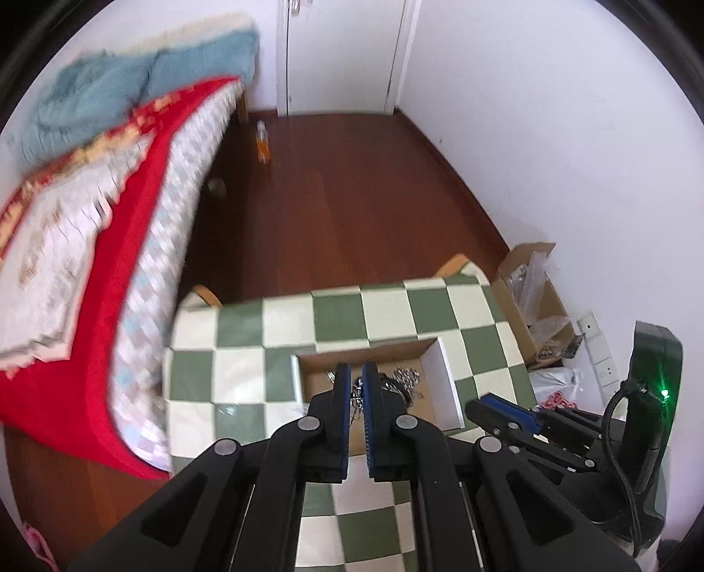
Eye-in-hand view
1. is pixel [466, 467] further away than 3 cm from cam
Yep.
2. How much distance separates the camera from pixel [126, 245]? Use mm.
It's roughly 371 mm from the lens.
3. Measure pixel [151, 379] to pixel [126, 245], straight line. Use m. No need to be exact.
Just about 0.26 m.
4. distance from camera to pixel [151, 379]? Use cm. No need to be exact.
Roughly 32 cm.
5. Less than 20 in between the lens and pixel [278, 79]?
Nope.
